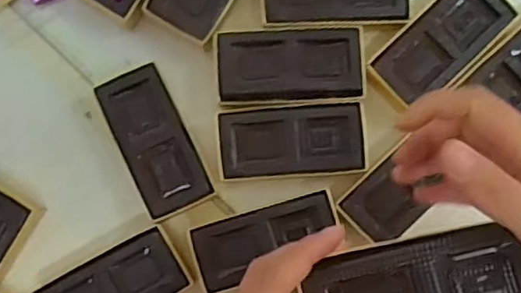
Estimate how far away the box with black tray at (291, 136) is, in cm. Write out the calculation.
Edge pixels: (219, 145), (364, 137)
Actual size ≈ 11.5 cm
Size in the image = √((364 − 219)² + (145 − 137)²) = 145 px
Focal length ≈ 610 px
Distance = focal length × actual size / size in the image = 610 × 11.5 / 145 = 48.4 cm
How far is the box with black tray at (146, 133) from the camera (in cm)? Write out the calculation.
Edge pixels: (122, 74), (184, 208)
Actual size ≈ 11.7 cm
Size in the image = √((184 − 122)² + (208 − 74)²) = 148 px
Distance = focal length × actual size / size in the image = 610 × 11.7 / 148 = 48.2 cm
